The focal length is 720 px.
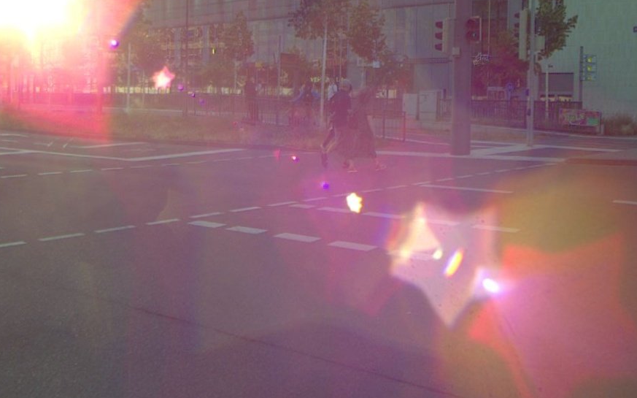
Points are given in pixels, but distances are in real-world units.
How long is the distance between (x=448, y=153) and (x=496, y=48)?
36509mm

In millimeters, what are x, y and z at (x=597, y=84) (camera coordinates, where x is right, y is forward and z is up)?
(18864, 52046, 7659)

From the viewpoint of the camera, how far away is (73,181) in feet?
39.6

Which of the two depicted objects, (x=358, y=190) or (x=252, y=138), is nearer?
(x=358, y=190)

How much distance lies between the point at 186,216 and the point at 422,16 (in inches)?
2133

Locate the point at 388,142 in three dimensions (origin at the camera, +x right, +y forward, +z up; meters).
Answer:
(1.90, 20.50, 1.52)

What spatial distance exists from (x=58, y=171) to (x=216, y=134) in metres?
8.42

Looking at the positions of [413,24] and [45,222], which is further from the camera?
[413,24]

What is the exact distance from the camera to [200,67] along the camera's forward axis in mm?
71204

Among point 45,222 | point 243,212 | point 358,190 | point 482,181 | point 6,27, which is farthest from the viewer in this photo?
point 6,27

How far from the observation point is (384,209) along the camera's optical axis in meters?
9.65

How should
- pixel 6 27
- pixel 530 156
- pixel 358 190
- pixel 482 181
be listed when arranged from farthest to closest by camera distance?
pixel 6 27
pixel 530 156
pixel 482 181
pixel 358 190

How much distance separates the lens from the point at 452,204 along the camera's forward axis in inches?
399

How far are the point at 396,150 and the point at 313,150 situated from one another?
2.01m

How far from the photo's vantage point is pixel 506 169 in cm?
1436

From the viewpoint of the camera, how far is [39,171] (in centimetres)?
1334

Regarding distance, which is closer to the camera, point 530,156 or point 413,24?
point 530,156

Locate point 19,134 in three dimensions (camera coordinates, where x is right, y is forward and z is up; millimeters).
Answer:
(-10216, 23652, 2055)

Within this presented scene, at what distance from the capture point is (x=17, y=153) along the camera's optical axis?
16.8 meters

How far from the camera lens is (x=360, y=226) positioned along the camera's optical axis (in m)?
8.50

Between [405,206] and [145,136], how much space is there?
45.8 ft

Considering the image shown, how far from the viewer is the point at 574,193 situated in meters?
11.2

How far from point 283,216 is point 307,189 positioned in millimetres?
2341
